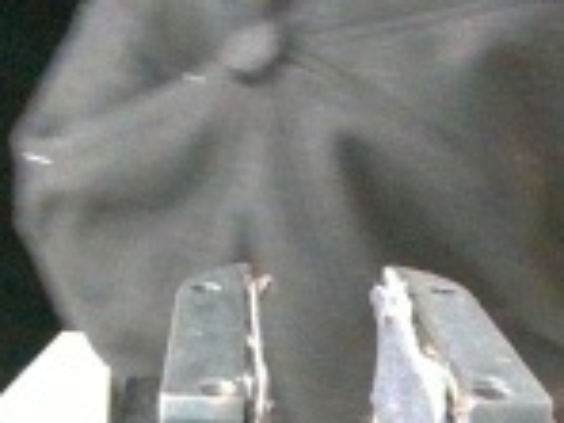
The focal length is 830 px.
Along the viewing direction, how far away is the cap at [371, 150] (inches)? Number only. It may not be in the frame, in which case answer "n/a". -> 9.2
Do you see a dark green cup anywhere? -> Nope.
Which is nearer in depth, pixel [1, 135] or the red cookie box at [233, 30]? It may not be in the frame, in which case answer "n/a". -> n/a
